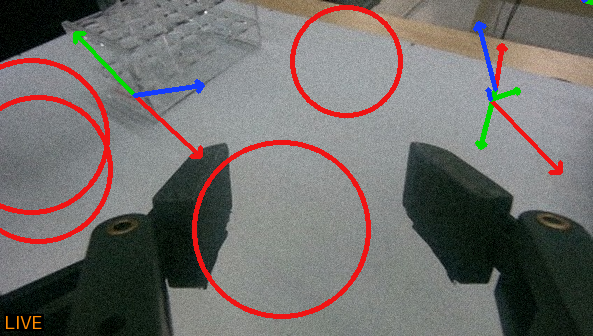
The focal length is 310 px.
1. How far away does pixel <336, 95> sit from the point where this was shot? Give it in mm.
287 millimeters
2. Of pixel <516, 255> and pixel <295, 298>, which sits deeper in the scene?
pixel <295, 298>
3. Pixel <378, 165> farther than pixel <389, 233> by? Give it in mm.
36 millimeters
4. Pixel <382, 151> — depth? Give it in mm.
239 millimeters
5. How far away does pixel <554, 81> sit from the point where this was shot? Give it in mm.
285 millimeters
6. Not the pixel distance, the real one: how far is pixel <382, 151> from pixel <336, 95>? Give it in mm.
79 millimeters
